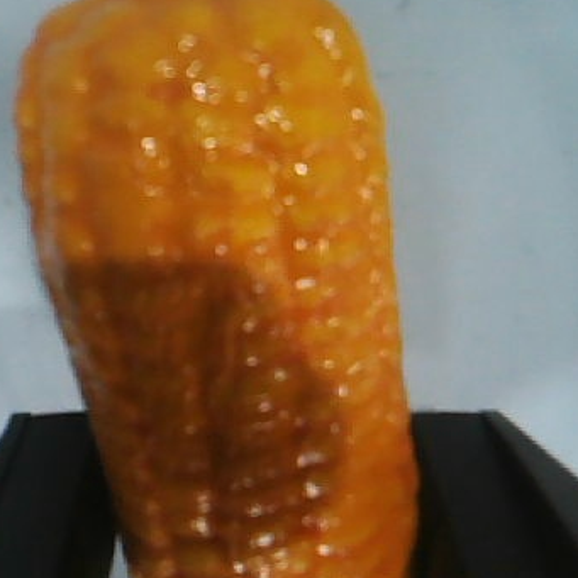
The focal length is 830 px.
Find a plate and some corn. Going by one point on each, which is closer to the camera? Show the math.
Plate: at (577, 34), depth ≈ 12.1 cm
Corn: at (200, 119), depth ≈ 8.0 cm
Compare the depths: 8.0 < 12.1
Closer: corn
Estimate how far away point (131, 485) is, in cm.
9.3
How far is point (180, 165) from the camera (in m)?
0.08
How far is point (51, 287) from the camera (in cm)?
8.9
